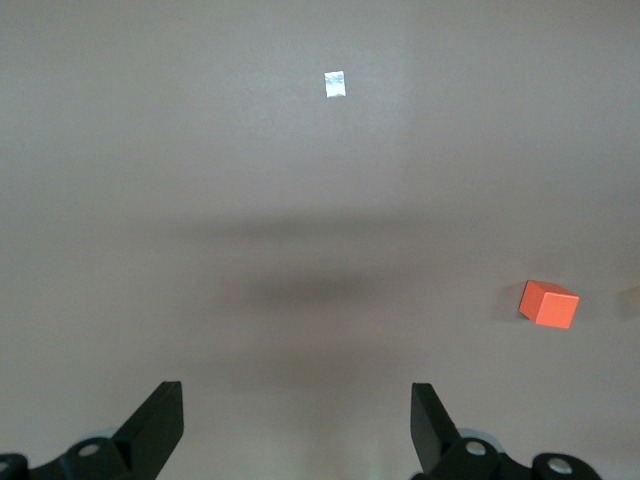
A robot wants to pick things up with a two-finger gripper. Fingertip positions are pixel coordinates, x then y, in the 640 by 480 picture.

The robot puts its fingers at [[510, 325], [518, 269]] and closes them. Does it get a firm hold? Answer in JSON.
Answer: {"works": false, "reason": "misses"}

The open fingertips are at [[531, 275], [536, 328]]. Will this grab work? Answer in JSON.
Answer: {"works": true}

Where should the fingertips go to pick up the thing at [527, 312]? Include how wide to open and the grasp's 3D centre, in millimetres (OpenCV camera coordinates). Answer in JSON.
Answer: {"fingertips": [[528, 321], [550, 280]], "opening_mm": 67, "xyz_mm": [308, 81, 548]}

